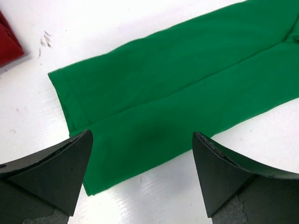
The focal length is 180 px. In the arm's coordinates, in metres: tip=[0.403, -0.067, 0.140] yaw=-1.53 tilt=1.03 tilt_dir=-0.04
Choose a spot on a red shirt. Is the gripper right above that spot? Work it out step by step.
Red shirt: at (7, 44)
Spot straight below the gripper: (135, 136)
Offset right in the picture ≈ -0.174 m
Offset up in the picture ≈ 0.120 m
Picture right, in the arm's axes = (cos(yaw), sin(yaw)) = (cos(-1.53), sin(-1.53)) = (0.041, -0.999)
Picture up, in the arm's axes = (-sin(yaw), cos(yaw)) = (0.999, 0.041)
Move = offset right × picture right + offset up × picture up = -0.174 × (0.041, -0.999) + 0.120 × (0.999, 0.041) = (0.113, 0.179) m
Target = tip + move = (0.403, -0.067) + (0.113, 0.179) = (0.516, 0.112) m
Distance to move = √(0.113² + 0.179²) = 0.212 m
Lined up (within 0.02 m)? 0.212 ≥ 0.02, so no
